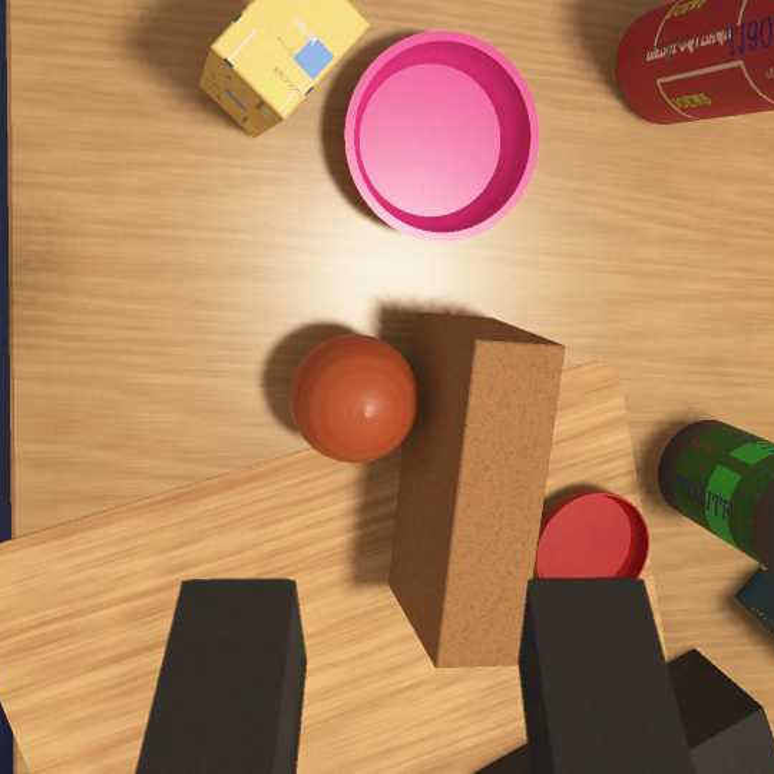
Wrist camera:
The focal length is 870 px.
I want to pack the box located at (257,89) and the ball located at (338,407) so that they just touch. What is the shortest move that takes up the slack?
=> 8.9cm
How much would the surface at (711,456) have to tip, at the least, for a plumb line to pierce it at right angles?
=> 90°
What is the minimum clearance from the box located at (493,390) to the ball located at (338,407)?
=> 0.5cm
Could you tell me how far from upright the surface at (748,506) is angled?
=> 0°
